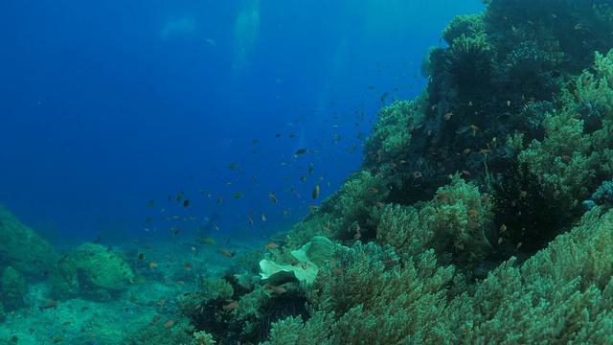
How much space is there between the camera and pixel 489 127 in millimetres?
8070

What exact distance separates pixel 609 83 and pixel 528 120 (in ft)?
7.17

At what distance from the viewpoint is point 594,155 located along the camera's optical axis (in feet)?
17.3

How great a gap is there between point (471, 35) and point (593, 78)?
4.01 metres

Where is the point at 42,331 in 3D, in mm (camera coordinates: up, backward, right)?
(-6652, -14531, -11074)

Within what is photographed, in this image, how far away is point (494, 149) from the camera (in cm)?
700

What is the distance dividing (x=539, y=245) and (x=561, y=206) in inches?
29.3

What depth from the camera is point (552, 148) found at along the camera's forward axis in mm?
5801

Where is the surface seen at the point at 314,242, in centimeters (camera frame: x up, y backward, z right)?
(-116, -571, 13)

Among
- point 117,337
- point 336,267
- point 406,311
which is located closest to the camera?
point 406,311

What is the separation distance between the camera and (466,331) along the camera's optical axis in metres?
2.56

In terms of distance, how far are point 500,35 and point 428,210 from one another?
8522mm

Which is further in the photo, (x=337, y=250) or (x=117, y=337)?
(x=117, y=337)

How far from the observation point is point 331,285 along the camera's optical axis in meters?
3.85

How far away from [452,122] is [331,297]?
21.3ft

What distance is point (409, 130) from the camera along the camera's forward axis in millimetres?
9852

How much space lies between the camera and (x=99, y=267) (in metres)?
18.0

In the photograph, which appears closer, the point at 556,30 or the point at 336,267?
the point at 336,267

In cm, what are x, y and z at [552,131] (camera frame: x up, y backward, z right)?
(73, -620, 440)

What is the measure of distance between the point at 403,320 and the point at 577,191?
365cm

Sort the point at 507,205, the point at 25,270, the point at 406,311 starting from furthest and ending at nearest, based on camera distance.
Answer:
the point at 25,270 → the point at 507,205 → the point at 406,311

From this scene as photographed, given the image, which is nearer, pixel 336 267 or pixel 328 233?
pixel 336 267

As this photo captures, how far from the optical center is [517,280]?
2.95 metres
